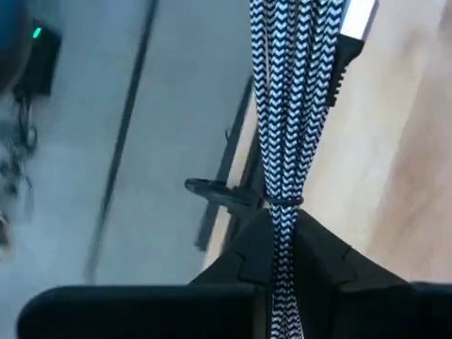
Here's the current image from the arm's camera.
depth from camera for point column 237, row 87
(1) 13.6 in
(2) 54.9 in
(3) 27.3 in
2
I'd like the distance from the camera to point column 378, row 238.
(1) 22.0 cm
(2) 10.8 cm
1
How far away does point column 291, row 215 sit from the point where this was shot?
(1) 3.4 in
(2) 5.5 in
1
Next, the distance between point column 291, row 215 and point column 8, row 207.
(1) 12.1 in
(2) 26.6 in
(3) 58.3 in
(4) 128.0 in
4
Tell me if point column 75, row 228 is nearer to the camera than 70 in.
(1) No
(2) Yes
1
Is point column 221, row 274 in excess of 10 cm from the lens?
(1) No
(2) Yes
1
